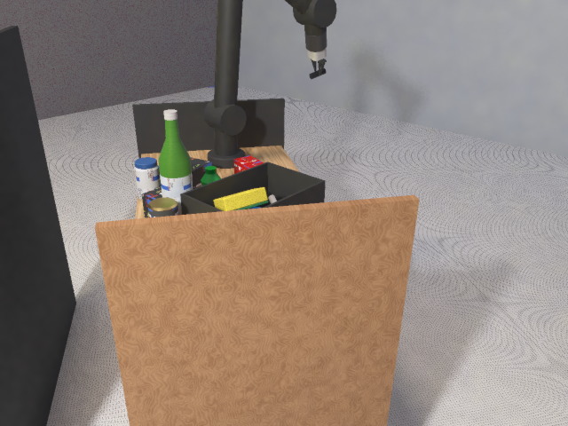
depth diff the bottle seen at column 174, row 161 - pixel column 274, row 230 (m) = 0.34
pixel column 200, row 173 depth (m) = 1.51
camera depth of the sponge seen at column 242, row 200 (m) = 1.18
